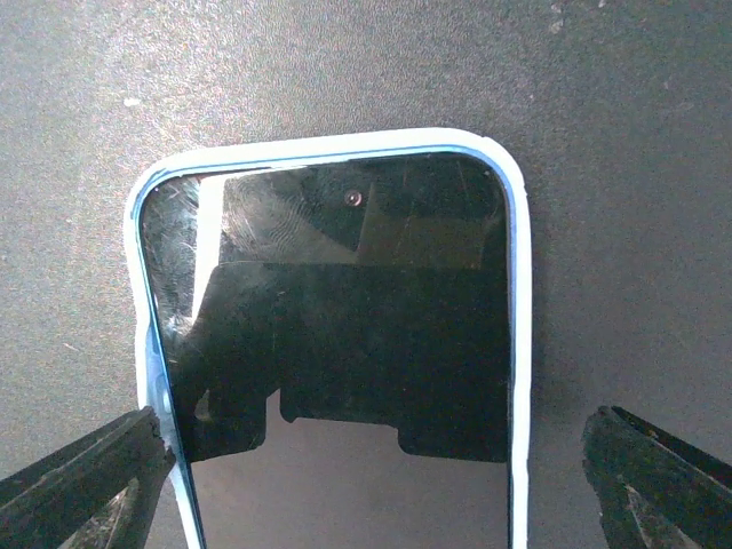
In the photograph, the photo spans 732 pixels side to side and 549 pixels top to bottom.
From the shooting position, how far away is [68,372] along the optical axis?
105 millimetres

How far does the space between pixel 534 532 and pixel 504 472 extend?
2.0cm

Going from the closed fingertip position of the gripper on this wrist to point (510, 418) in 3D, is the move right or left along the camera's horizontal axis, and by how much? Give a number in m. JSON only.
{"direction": "right", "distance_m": 0.030}

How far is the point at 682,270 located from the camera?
3.58 inches

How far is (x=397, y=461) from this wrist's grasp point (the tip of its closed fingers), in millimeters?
14

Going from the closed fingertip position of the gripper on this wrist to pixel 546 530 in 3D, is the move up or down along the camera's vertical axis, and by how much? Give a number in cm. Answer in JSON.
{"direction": "down", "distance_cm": 2.9}

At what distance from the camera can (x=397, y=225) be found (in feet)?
0.29

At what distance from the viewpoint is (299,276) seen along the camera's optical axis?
93 millimetres

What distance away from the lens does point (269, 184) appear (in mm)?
89

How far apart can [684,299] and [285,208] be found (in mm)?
85

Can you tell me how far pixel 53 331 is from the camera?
0.10 meters

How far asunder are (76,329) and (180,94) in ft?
0.19

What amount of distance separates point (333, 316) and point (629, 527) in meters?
0.07

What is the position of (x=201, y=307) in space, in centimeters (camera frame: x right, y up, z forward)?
(-3.4, -0.7, 9.6)

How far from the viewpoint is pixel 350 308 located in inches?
3.72

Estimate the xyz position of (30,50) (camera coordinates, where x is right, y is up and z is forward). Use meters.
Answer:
(-0.066, 0.045, 0.088)

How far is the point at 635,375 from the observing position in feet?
0.32

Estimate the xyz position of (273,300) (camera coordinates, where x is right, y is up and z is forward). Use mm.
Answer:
(-19, -5, 95)

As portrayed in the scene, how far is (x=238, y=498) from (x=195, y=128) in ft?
0.28

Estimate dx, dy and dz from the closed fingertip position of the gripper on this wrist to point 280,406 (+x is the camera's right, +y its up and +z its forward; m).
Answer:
(-0.021, 0.004, 0.005)

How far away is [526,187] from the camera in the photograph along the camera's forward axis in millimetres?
89

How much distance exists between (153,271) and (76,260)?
0.02 meters
